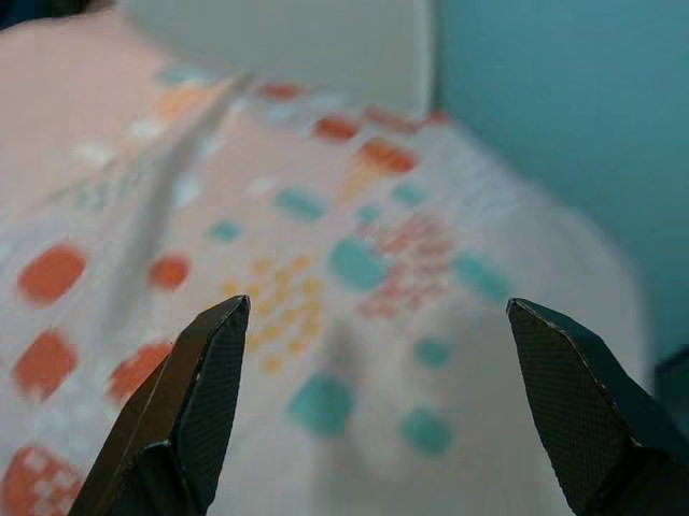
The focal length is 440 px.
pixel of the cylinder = not in the image
the spot at (614, 385) depth estimate = 7.3 cm
distance from camera to the spot at (282, 285) = 22.6 cm
spotted fabric in frame = yep
